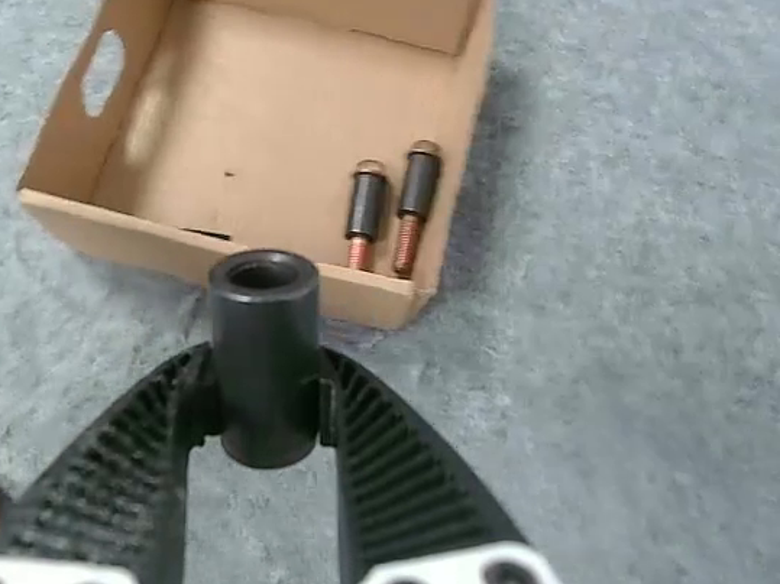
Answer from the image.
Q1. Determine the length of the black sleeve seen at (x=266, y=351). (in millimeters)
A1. 44mm, roughly.

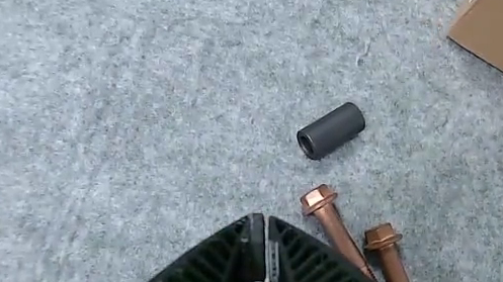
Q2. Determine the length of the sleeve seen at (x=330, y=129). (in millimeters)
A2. 37mm, roughly.

